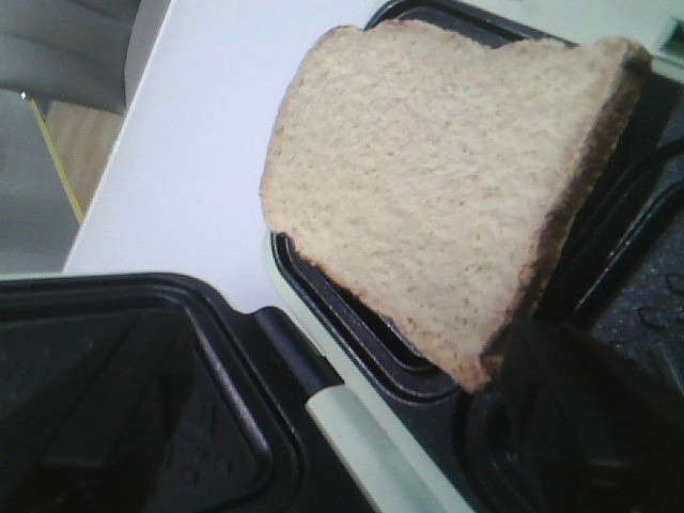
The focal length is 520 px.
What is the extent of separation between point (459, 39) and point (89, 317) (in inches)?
6.61

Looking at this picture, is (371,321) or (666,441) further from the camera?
(371,321)

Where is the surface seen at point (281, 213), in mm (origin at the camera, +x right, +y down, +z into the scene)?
(-26, -8, 223)

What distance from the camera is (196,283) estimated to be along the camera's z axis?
0.239 metres

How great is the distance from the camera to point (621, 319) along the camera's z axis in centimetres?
14.6

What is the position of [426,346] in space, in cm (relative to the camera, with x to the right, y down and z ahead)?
(2.6, 3.6, 16.5)

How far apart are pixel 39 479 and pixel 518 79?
0.473 feet

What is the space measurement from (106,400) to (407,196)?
12.0 centimetres

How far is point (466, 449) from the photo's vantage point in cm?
17.1

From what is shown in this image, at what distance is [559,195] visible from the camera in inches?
5.52

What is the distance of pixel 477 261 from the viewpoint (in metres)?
0.155

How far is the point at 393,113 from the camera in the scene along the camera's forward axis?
185 mm

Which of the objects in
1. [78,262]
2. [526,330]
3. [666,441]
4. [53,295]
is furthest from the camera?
[78,262]

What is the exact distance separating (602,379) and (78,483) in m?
0.077

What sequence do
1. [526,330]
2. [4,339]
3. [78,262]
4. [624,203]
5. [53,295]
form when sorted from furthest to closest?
[78,262] > [53,295] > [4,339] > [624,203] > [526,330]

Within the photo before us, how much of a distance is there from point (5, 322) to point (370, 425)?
0.134 m

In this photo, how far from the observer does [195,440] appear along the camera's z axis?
0.172 meters

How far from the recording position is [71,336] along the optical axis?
0.190m

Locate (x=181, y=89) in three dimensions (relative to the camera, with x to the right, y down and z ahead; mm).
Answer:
(-139, -124, 454)

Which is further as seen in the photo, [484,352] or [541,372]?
[484,352]

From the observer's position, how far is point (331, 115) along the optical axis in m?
0.207

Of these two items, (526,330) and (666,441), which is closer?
(666,441)
